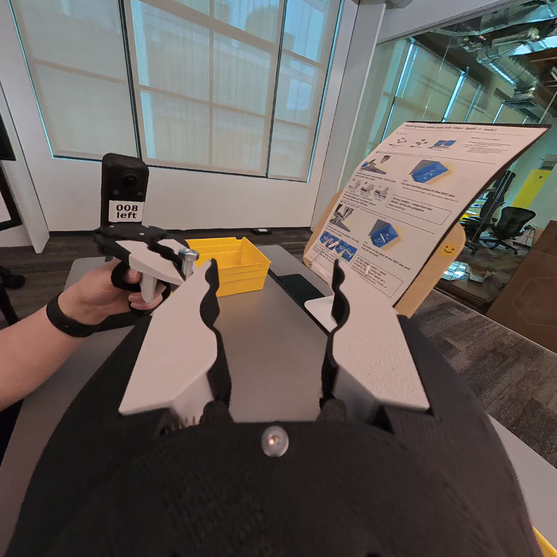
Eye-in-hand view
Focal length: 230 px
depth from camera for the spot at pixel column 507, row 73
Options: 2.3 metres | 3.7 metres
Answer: 3.7 metres
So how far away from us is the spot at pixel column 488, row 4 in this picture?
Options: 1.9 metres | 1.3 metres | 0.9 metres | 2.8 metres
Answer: 1.9 metres
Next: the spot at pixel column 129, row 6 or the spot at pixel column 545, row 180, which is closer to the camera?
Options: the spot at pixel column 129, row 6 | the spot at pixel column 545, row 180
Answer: the spot at pixel column 129, row 6
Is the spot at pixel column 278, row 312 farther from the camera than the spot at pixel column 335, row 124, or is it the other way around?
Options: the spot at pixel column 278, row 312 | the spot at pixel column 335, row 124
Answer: the spot at pixel column 335, row 124
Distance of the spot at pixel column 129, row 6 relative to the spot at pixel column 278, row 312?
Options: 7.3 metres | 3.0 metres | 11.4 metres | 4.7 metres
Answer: 3.0 metres
